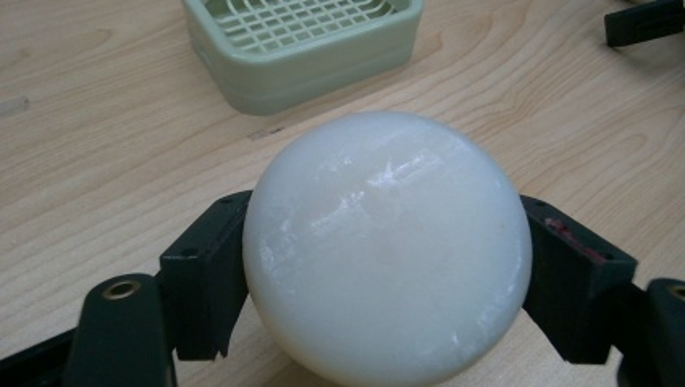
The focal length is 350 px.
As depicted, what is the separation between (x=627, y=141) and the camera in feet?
0.677

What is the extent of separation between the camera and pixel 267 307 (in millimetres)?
70

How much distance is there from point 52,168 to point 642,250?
27.9 centimetres

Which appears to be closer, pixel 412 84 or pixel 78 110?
pixel 78 110

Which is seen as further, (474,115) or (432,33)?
(432,33)

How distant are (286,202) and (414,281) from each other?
30 mm

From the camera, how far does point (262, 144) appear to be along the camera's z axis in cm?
17.6

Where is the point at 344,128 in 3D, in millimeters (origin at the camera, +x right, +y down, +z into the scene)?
(0, -15, 82)

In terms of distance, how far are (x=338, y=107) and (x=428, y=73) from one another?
66 mm

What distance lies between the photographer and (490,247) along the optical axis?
0.071 meters

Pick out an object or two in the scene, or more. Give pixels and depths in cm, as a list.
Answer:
- white ball (386, 245): 7.0 cm

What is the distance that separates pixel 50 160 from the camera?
15.8 cm

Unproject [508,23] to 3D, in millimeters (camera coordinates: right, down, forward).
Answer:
(121, -125, 255)

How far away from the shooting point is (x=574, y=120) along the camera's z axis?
21.0cm

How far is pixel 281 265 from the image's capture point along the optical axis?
0.229 feet

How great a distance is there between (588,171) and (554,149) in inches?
0.83

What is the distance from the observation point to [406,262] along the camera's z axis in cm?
6.9
